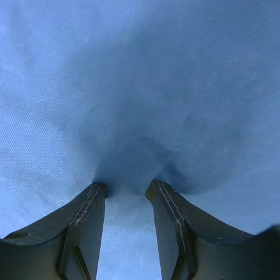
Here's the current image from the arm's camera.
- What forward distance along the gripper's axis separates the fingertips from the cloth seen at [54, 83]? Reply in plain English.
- The forward offset of the cloth seen at [54, 83] from the gripper's fingertips along the tool axis is 1.5 centimetres.
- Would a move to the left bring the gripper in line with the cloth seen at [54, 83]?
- yes
